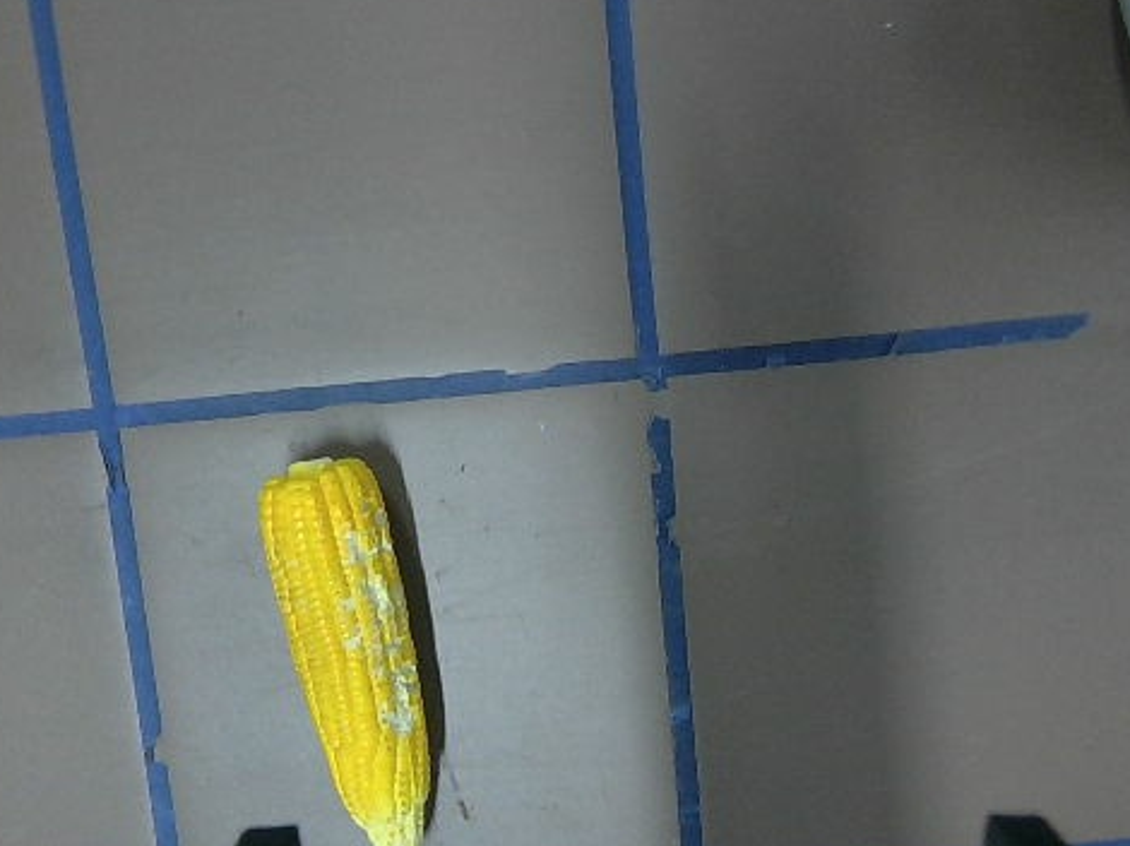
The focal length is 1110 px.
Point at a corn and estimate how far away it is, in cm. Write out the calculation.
Location: (318, 510)
Edge pixels: (300, 678), (413, 653)
Span in the image = sqrt((413 - 300)^2 + (678 - 653)^2) = 116 px
True span ≈ 4.8 cm
Depth = focal length * true span / span in the image = 1110 * 4.8 / 116 = 45.9 cm
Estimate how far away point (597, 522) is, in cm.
48.8
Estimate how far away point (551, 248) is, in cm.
46.9
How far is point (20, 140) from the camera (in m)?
0.468
